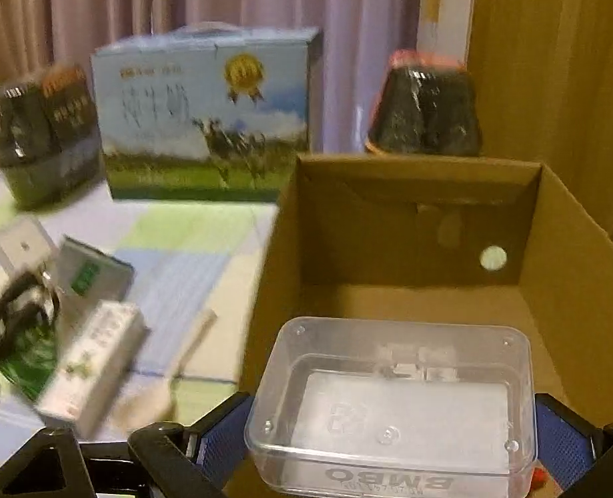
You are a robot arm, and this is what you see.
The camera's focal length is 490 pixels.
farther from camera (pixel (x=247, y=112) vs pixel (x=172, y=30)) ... pixel (x=172, y=30)
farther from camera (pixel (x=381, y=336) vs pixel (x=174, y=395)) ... pixel (x=174, y=395)
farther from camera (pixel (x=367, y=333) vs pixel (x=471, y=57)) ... pixel (x=471, y=57)
